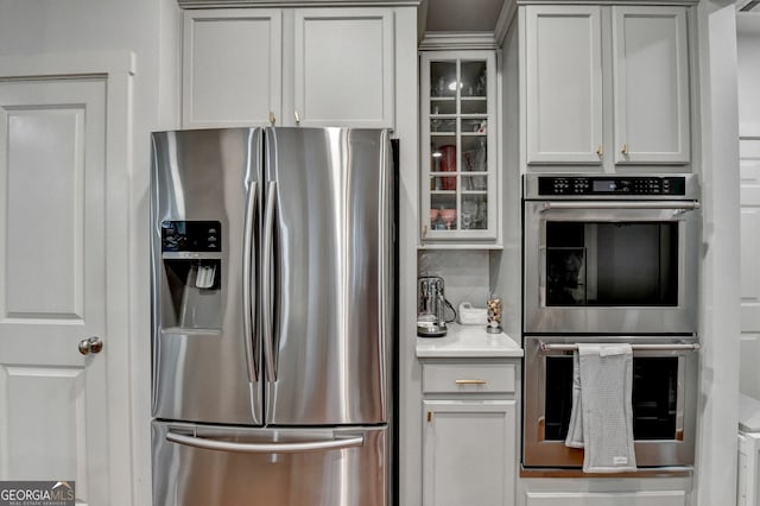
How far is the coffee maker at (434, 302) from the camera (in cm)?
199.0
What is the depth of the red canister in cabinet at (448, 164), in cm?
206.2
